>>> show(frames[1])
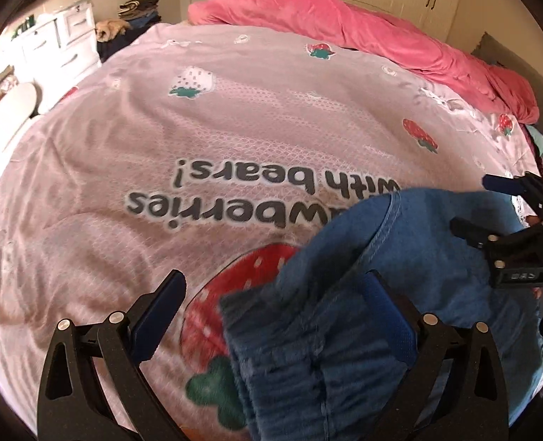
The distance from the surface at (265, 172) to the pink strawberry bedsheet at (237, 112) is 3.1 inches.
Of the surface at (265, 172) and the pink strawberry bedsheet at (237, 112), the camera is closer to the surface at (265, 172).
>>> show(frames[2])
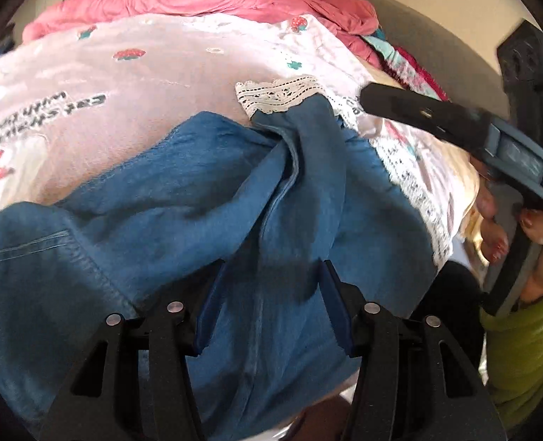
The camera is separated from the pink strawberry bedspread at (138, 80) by 7.2 inches.
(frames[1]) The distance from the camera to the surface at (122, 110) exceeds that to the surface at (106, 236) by 2.4 inches.
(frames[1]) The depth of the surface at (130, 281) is 4.3 inches.
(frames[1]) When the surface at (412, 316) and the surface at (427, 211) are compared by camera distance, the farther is the surface at (427, 211).
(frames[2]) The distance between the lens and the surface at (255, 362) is 3.8 inches.
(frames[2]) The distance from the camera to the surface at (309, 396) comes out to 4.0 inches.
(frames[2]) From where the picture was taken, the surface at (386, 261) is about 6.4 inches away.
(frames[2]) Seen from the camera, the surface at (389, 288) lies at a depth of 6.1 inches.
